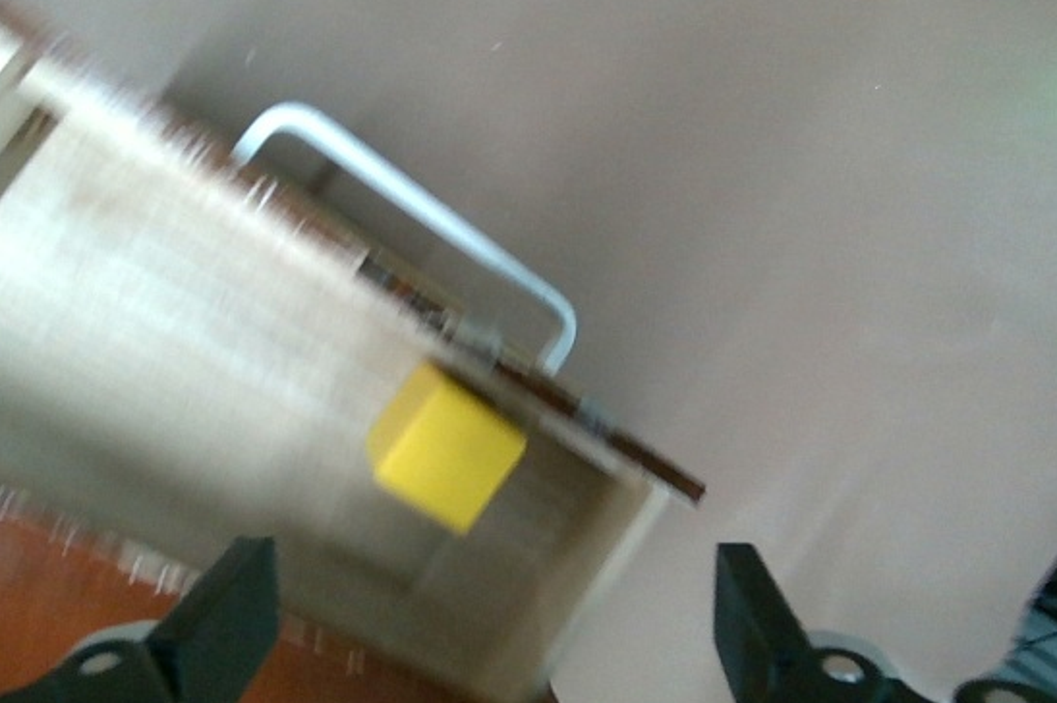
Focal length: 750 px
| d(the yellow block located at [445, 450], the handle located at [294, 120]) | 22 centimeters |
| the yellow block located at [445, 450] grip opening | 6 centimeters |
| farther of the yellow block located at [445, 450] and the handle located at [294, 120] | the handle |
